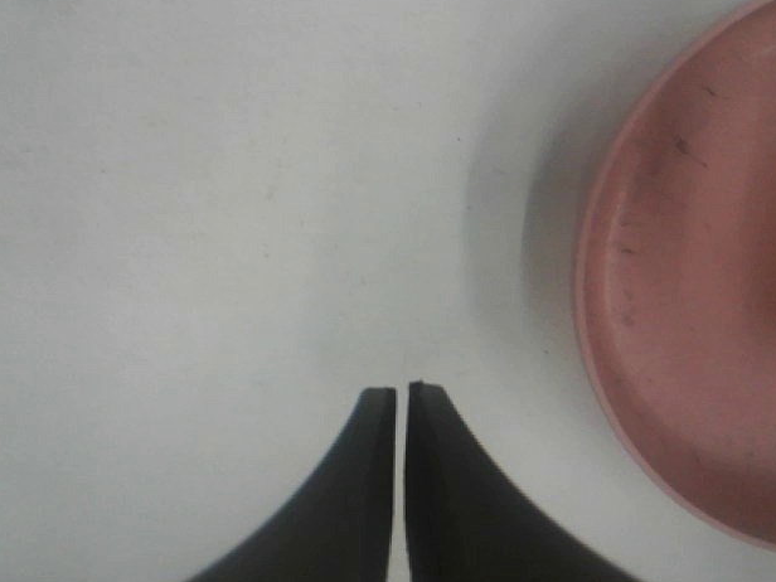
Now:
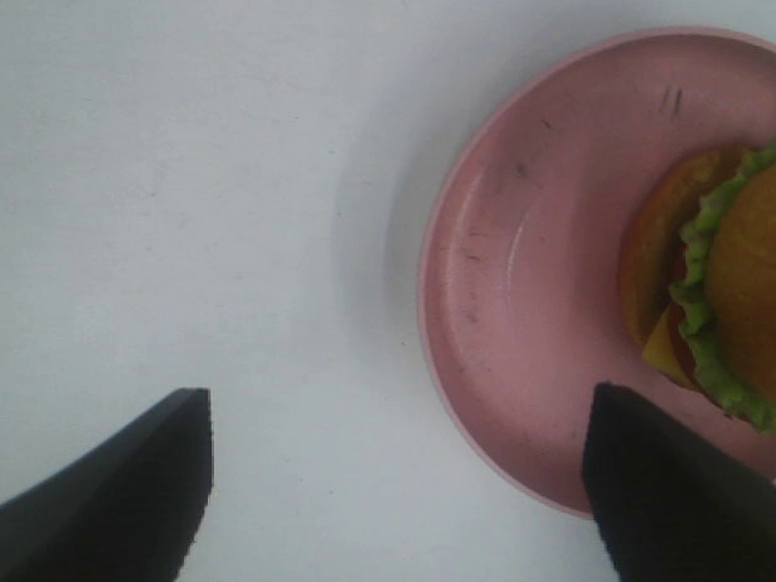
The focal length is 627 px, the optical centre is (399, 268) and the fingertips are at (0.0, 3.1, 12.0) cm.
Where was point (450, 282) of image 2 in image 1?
[606, 281]
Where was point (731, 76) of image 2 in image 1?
out of view
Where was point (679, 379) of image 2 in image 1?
out of view
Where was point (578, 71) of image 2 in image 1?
[748, 26]
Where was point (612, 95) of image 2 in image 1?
out of view
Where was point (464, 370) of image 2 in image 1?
[621, 381]
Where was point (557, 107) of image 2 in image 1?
[722, 71]
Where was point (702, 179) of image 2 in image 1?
out of view
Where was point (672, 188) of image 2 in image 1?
out of view
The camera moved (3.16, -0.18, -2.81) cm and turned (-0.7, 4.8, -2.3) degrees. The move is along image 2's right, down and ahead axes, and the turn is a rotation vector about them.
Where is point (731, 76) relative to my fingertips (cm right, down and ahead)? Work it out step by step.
Same point in image 1: out of view, so can't triangulate
Depth ≈ 25.5 cm
Right of the camera ≈ 13.3 cm
Down from the camera ≈ -7.7 cm
Offset = (right, down, depth) - fingertips = (13.3, -7.7, 25.5) - (0.0, 3.1, 12.0) = (13.3, -10.8, 13.5) cm
Is that point where the fingertips would close? no
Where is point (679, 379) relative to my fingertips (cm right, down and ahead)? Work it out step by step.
Same point in image 1: out of view, so can't triangulate
Depth ≈ 24.7 cm
Right of the camera = (x - centre x) · depth / focal length = (679 - 399) · 24.7 / 627 = 11.0 cm
Down from the camera = (y - centre y) · depth / focal length = (379 - 268) · 24.7 / 627 = 4.4 cm
Offset = (right, down, depth) - fingertips = (11.0, 4.4, 24.7) - (0.0, 3.1, 12.0) = (11.0, 1.3, 12.7) cm
Is that point where the fingertips would close? no
